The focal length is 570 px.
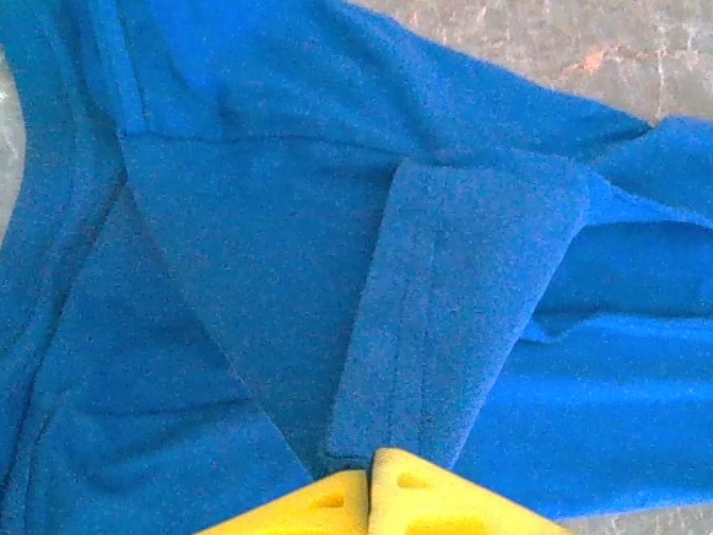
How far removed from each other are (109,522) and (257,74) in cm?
18.1

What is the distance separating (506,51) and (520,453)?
21.6cm

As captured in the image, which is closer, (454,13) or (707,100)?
(454,13)

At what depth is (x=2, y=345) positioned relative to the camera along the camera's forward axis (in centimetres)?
20.1

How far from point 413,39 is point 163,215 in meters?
0.15

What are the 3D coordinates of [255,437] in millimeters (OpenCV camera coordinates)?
(-41, 68, 229)

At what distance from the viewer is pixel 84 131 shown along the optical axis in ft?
0.71

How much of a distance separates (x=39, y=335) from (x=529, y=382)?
0.23m

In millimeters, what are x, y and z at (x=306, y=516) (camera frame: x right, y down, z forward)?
(-6, 32, 73)

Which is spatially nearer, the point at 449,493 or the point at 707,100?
the point at 449,493

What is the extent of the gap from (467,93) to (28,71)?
19.4 centimetres

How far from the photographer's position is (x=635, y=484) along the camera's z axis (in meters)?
0.32

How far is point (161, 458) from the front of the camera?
21.5cm

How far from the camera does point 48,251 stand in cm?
21.0

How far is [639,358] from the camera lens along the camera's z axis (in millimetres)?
323

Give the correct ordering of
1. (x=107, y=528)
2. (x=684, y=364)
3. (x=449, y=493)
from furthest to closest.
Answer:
(x=684, y=364), (x=107, y=528), (x=449, y=493)

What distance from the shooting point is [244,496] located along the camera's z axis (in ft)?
0.75

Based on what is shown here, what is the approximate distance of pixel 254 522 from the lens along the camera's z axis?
72 millimetres

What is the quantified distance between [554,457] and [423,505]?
10.18 inches

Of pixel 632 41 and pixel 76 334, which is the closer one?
pixel 76 334

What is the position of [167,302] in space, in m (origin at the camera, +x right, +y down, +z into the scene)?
(-0.074, 0.014, 0.223)

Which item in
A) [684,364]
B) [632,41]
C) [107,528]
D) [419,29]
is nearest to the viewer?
[107,528]

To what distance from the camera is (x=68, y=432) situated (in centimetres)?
20.5
